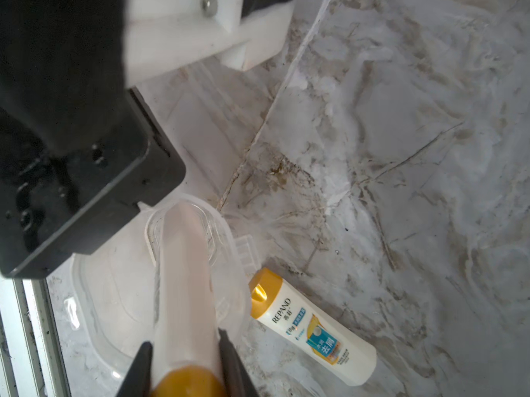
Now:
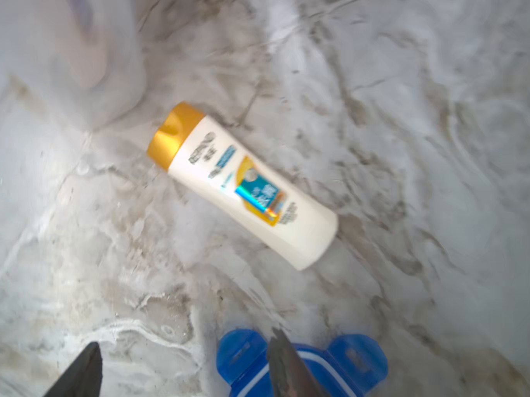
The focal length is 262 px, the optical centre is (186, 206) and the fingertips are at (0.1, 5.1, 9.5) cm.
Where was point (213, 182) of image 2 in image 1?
[290, 335]
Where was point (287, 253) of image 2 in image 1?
[342, 378]
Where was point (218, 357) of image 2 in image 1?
out of view
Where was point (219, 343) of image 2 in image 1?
out of view
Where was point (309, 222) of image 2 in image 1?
[357, 362]
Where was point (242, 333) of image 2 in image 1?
out of view
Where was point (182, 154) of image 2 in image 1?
[268, 314]
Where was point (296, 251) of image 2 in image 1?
[349, 379]
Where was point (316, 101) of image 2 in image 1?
[362, 252]
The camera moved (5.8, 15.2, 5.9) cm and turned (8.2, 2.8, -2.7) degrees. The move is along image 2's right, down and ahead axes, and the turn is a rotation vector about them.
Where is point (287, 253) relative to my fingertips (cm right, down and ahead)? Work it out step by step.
Match in image 1: (342, 378)
Lens distortion: small, but non-square pixels can throw off triangulation
Depth: about 15.4 cm
Right of the camera: about 5.9 cm
Down from the camera: about 2.6 cm
Offset = (right, down, depth) - fingertips = (5.9, 2.6, 15.4) - (0.1, 5.1, 9.5) = (5.8, -2.5, 5.9) cm
If I closed now, would that point be between the fingertips? no
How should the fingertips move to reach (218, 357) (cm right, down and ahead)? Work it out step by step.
Match in image 1: out of view, so can't triangulate
Depth: about 15.6 cm
Right of the camera: about 1.9 cm
Down from the camera: about 8.4 cm
Offset = (right, down, depth) - fingertips = (1.9, 8.4, 15.6) - (0.1, 5.1, 9.5) = (1.8, 3.3, 6.1) cm
If I closed now, would that point be between the fingertips? no
